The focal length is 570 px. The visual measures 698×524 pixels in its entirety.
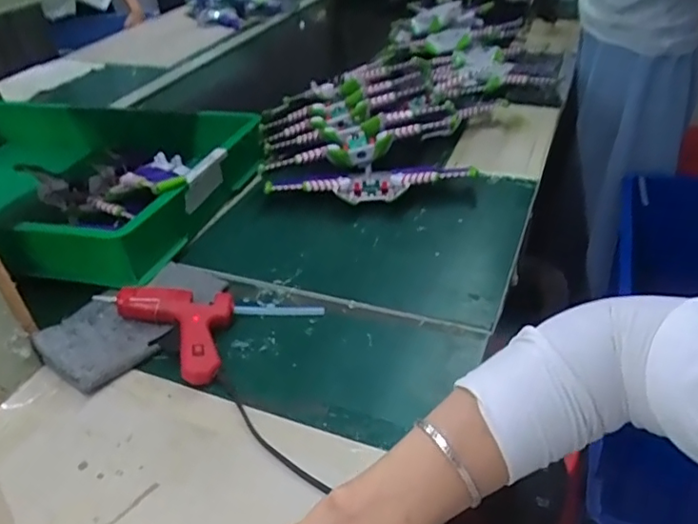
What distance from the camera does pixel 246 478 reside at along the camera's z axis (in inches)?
17.84

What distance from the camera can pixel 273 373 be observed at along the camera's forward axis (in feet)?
1.80

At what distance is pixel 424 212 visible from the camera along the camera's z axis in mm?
743

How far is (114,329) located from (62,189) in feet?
0.99

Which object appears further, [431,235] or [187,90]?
[187,90]

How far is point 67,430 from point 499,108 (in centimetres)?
79.3

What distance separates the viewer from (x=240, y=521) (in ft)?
1.39

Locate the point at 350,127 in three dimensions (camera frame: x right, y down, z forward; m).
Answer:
(0.003, -0.197, 0.835)

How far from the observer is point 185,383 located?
546 millimetres

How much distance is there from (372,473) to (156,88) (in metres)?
1.11

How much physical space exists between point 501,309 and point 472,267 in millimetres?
106

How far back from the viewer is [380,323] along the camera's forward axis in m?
0.59

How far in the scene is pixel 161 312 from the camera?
1.925 ft

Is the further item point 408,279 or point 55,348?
point 408,279

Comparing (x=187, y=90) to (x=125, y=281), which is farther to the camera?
(x=187, y=90)

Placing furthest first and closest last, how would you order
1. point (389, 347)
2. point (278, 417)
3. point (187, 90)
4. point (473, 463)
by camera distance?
point (187, 90)
point (389, 347)
point (278, 417)
point (473, 463)

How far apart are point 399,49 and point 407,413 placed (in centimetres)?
106.4

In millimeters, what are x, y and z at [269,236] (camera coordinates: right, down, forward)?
(-101, -32, 720)

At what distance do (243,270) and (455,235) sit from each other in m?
0.27

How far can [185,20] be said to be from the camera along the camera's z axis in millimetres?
1729

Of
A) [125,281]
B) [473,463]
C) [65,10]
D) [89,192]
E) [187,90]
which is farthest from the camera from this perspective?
[65,10]

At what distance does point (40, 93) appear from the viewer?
1.31 meters

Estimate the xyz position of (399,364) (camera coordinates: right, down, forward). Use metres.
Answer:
(0.049, 0.099, 0.552)
